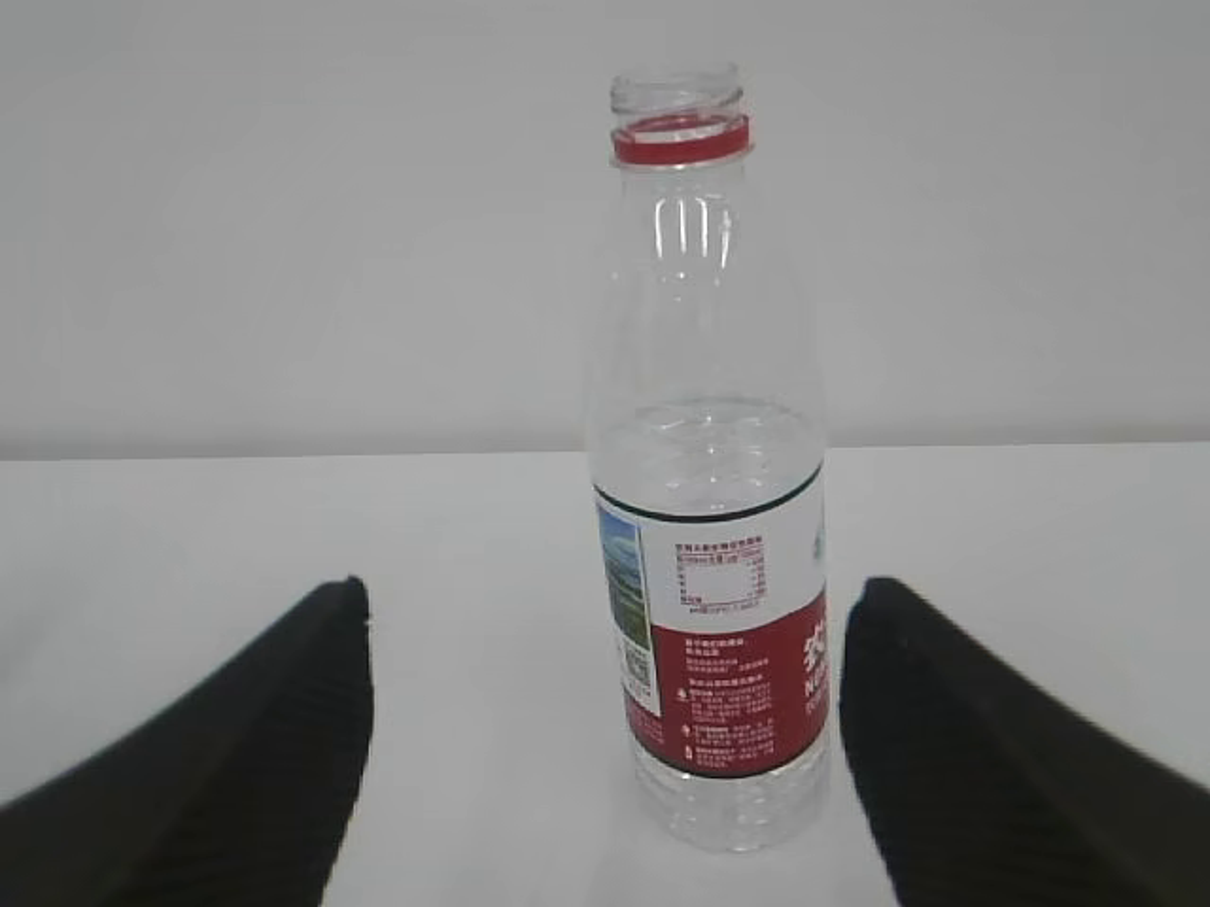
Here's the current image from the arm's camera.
Does the width of the bottle exceed 10 centimeters? Answer: No
Range to the bottle in centimetres? Tell me briefly. Answer: From the lens, the bottle is about 21.4 centimeters away.
